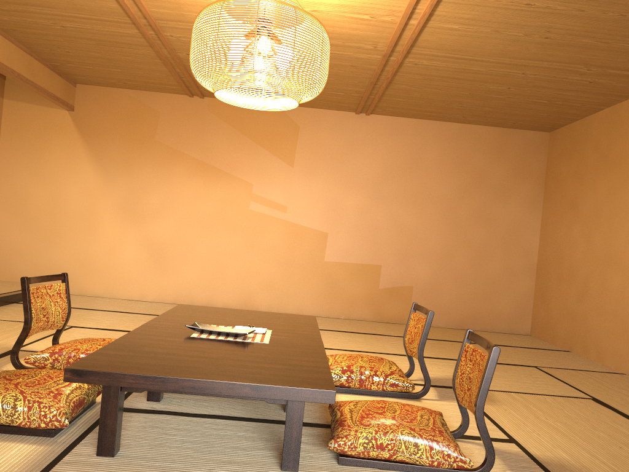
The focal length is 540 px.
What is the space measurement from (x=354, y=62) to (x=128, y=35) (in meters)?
1.95

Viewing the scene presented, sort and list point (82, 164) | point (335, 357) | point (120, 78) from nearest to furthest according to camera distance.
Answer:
1. point (335, 357)
2. point (120, 78)
3. point (82, 164)

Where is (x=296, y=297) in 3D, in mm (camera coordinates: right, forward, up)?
(-219, 6589, -608)

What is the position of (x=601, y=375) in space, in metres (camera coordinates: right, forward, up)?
(2.44, 4.62, -1.09)

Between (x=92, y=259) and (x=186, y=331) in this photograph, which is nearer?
(x=186, y=331)

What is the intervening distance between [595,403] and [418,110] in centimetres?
373

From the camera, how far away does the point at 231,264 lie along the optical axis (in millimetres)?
6557

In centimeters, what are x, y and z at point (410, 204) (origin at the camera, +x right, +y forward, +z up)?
(117, 663, 52)

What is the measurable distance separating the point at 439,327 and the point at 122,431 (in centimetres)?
486

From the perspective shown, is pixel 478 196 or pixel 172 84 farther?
pixel 478 196

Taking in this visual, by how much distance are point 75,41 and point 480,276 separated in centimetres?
505

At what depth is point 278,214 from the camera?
21.6 ft

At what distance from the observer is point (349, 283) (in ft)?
21.7

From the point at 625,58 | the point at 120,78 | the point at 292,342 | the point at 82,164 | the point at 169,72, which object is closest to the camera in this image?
the point at 292,342

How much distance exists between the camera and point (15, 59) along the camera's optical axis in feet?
16.7

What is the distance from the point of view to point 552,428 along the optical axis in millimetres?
2985

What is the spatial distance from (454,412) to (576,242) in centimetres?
348

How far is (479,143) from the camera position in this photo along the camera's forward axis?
21.8ft

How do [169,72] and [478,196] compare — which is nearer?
[169,72]

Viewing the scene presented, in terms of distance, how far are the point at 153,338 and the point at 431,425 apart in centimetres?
136

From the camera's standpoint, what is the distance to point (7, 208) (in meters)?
6.46

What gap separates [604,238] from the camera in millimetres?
5277

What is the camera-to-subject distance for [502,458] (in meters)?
2.46
